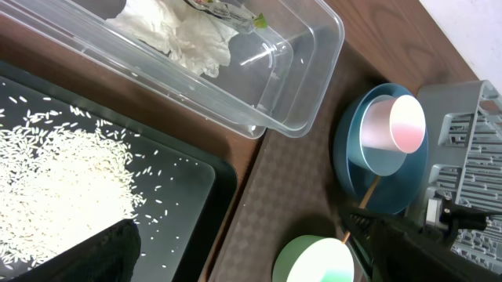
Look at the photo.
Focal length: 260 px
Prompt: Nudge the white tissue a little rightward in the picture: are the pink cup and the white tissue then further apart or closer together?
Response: closer together

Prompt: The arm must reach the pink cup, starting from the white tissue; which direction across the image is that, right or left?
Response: right

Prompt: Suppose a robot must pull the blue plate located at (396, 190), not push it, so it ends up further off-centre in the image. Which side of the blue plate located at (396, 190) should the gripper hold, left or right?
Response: right

